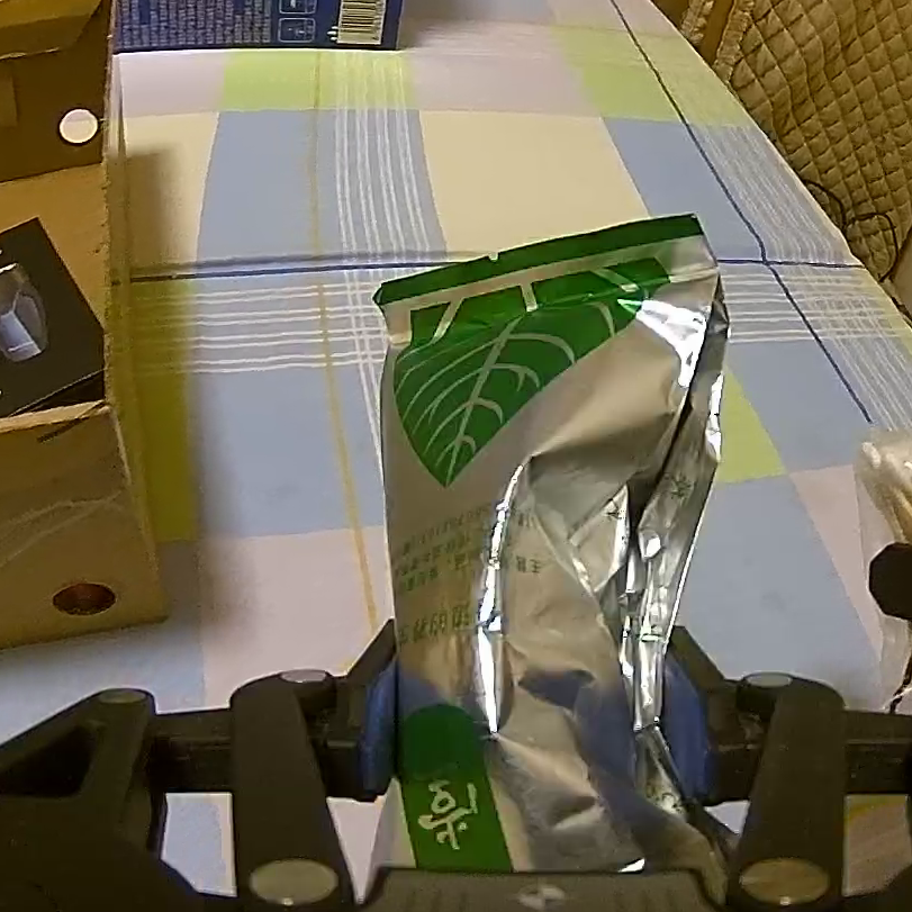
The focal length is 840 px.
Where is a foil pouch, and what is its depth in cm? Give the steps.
Location: (548, 378)
Endpoints: (390, 548), (691, 548)
Size in pixels = 691 - 390 = 301 px
Real size: about 5.2 cm
Distance from the camera = focal length * real size / size in pixels = 840 * 5.2 / 301 = 14.5 cm
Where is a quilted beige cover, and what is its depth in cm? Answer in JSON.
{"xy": [866, 23], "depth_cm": 85.2}
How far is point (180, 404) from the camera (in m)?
0.378
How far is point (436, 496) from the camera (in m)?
0.138
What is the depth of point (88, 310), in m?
0.336
